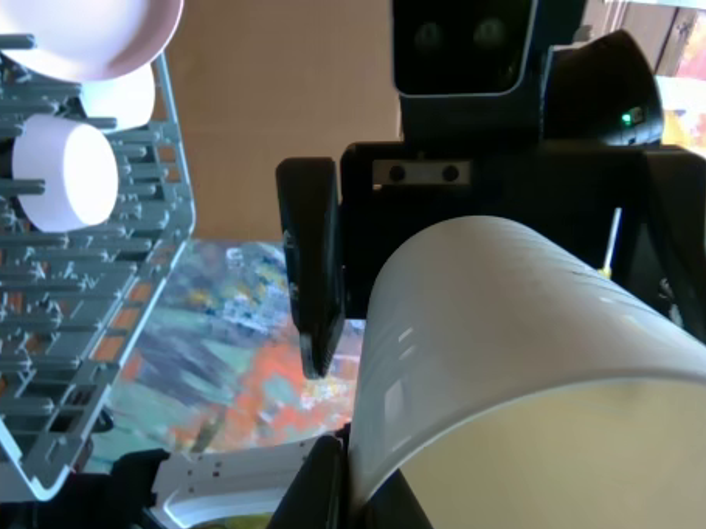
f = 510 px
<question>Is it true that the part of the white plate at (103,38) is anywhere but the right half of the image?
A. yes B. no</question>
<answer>A</answer>
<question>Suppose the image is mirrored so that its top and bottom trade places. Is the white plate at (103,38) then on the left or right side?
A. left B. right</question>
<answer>A</answer>
